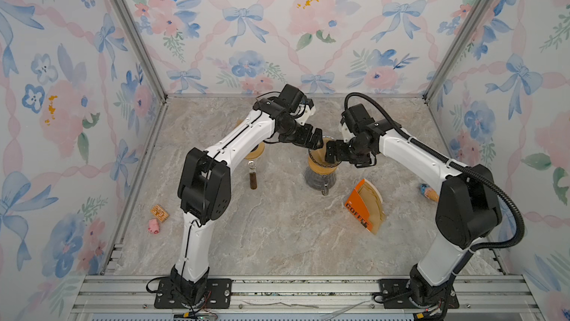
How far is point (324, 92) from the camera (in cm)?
128.5
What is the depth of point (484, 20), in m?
0.961
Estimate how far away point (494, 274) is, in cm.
80.1
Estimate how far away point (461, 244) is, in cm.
49.1
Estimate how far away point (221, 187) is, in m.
0.519
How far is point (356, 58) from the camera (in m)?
1.146
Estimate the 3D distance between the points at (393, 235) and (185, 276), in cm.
61.5
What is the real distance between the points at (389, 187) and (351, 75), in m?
0.497
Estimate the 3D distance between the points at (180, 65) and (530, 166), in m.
1.224
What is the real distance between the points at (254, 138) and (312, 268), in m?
0.455
